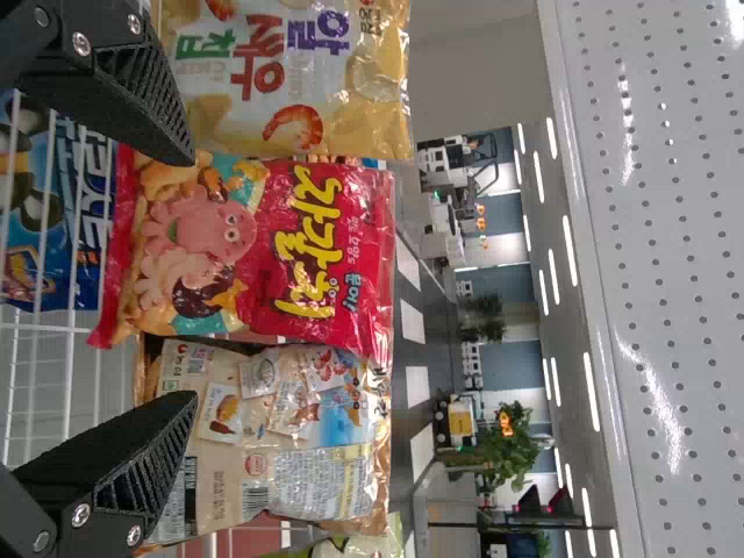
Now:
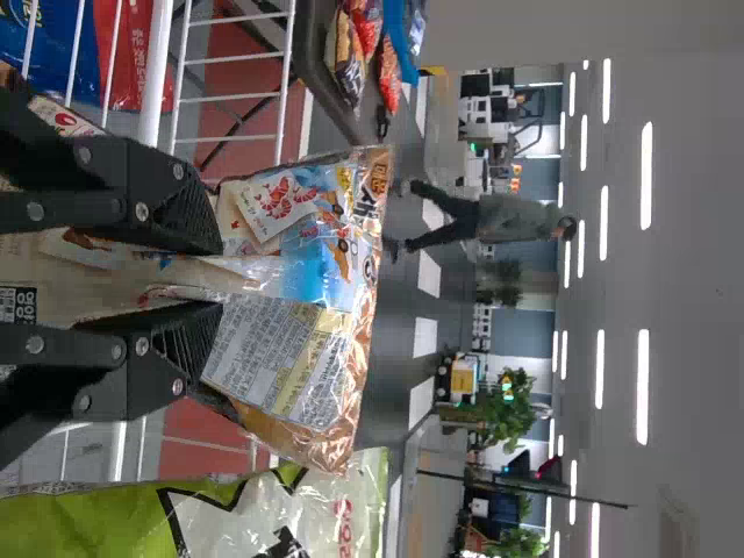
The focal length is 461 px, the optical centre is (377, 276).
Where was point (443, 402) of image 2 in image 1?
[445, 448]
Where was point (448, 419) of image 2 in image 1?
[452, 464]
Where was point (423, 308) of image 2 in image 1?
[411, 357]
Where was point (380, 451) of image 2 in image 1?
[395, 514]
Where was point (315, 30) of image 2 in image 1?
hidden
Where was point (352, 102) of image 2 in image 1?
hidden
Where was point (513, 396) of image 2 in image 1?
[512, 431]
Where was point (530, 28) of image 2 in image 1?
[469, 103]
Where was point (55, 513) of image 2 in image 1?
out of view
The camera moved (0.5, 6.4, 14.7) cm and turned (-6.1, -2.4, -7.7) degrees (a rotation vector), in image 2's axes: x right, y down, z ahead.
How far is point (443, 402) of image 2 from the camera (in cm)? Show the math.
Same point in image 1: (445, 448)
Lens distortion: small
Without the rotation = (445, 448) rotated by (6.1, 2.4, 7.7) degrees = (442, 403)
Parallax in x = 442 - 443 = -1 px, too small to triangulate
Depth ≈ 645.4 cm
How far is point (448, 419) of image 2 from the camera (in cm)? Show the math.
Same point in image 1: (452, 464)
Lens distortion: small
Without the rotation = (452, 464) rotated by (6.1, 2.4, 7.7) degrees = (447, 419)
Parallax in x = 447 - 448 = -1 px, too small to triangulate
Depth ≈ 634.3 cm
